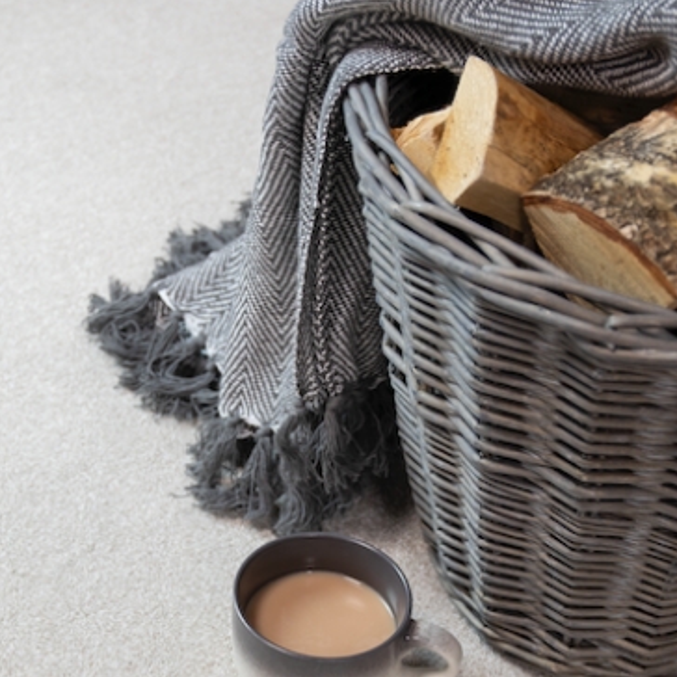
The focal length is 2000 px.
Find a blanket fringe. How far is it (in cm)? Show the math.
Position in the image: (235, 449)
Edge pixels: (93, 296), (398, 508)
Apparent size = √((398 − 93)² + (508 − 296)²) = 371 px
Actual size ≈ 22.8 cm
Distance = focal length × actual size ÷ apparent size = 2000 × 22.8 ÷ 371 = 122.9 cm
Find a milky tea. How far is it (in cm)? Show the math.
Position in the image: (320, 614)
Edge pixels: (246, 607), (395, 622)
Apparent size = √((395 − 246)² + (622 − 607)²) = 150 px
Actual size ≈ 8.2 cm
Distance = focal length × actual size ÷ apparent size = 2000 × 8.2 ÷ 150 = 109.3 cm
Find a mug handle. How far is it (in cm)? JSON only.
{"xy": [430, 668], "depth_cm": 109.6}
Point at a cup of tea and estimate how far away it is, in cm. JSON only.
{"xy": [331, 631], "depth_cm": 109.3}
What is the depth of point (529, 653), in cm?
113.2
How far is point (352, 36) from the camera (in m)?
1.07
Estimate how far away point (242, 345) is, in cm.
124.9
